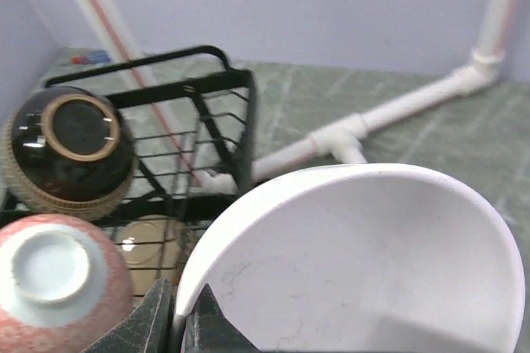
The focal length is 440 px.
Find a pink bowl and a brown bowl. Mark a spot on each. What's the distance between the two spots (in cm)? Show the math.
Pink bowl: at (48, 290), depth: about 25.9 cm
Brown bowl: at (68, 163), depth: about 30.8 cm
Gap in the image plane: about 8.4 cm
Depth gap = 30.8 - 25.9 = 4.9 cm
Distance = sqrt(gap in the image plane^2 + depth gap^2) = sqrt(8.4^2 + 4.9^2) = 9.7 cm
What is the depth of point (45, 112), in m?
0.308
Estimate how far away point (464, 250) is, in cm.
14.0
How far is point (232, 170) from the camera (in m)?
0.448
